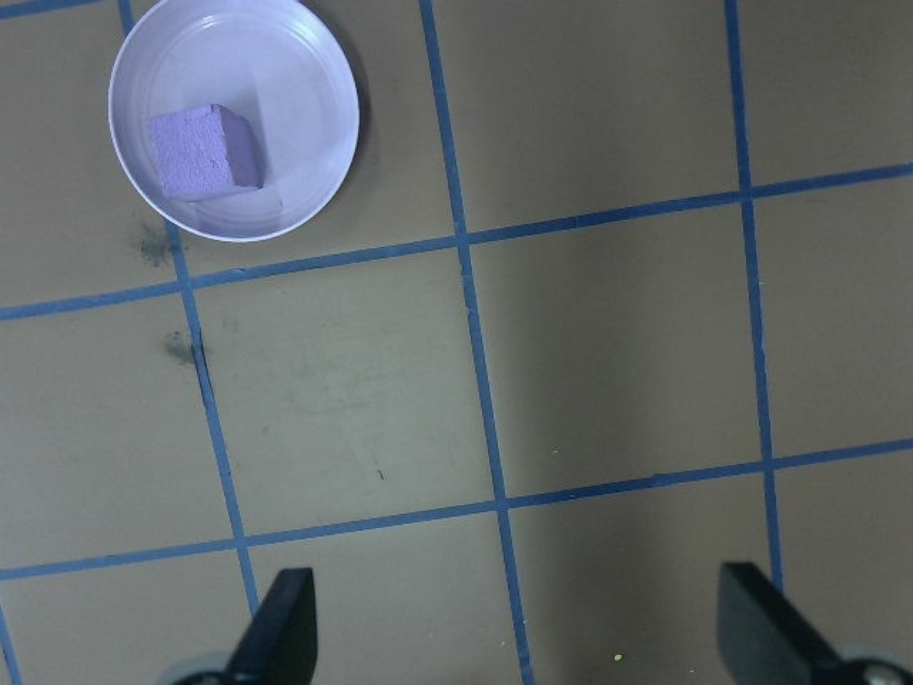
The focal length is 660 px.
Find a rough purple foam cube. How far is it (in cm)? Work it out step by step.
Position in the image: (204, 146)
Edges: (157, 163), (253, 142)
Apparent size = √((253 - 157)² + (163 - 142)²) = 98 px
True size ≈ 7.6 cm
Distance = focal length × true size / apparent size = 660 × 7.6 / 98 = 51.2 cm
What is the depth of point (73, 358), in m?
0.578
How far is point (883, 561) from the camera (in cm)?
60.2
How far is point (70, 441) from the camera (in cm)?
58.9
